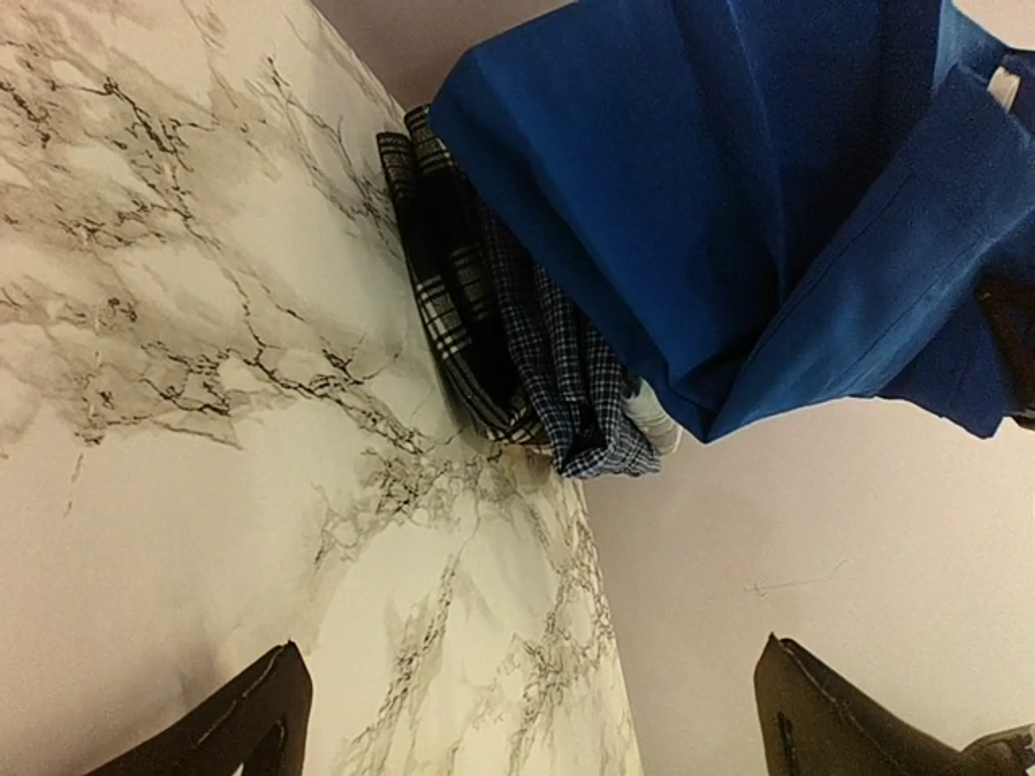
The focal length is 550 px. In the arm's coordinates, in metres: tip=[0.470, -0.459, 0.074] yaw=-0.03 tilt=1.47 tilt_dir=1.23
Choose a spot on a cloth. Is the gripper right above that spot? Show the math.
Cloth: pixel (429, 189)
Spot straight below the gripper: (265, 689)
Gap right in the image ≈ -0.016 m (as if seen from straight overhead; perspective puts the point's pixel right of the landing spot)
Gap up in the image ≈ 0.240 m
Image right, in the arm's axes = (cos(yaw), sin(yaw)) = (cos(-0.03), sin(-0.03)) = (1.000, -0.030)
Image up, in the arm's axes = (-sin(yaw), cos(yaw)) = (0.030, 1.000)
Move = gap right × image right + gap up × image up = -0.016 × (1.000, -0.030) + 0.240 × (0.030, 1.000) = (-0.009, 0.240) m
Target = tip + move = (0.470, -0.459) + (-0.009, 0.240) = (0.461, -0.219) m
Length of the move = √((-0.009)² + 0.240²) = 0.240 m
Lined up (within 0.02 m)? 0.240 ≥ 0.02, so no
